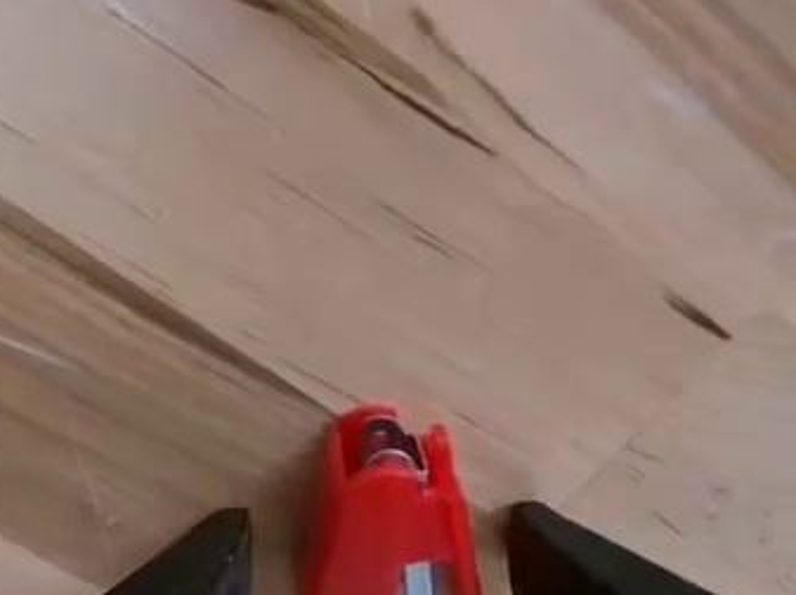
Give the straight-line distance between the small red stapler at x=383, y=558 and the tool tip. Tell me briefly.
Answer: The fingertips are 0.6 inches from the small red stapler at x=383, y=558.
